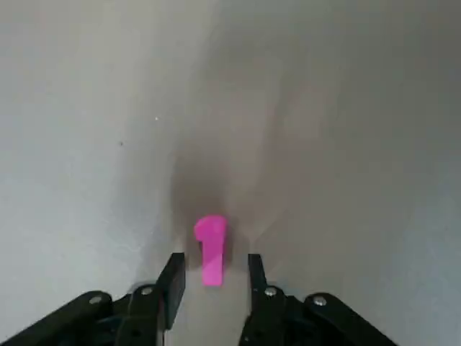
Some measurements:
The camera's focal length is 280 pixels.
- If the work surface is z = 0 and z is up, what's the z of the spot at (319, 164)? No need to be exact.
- 0 inches
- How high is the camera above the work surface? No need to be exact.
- 6 inches
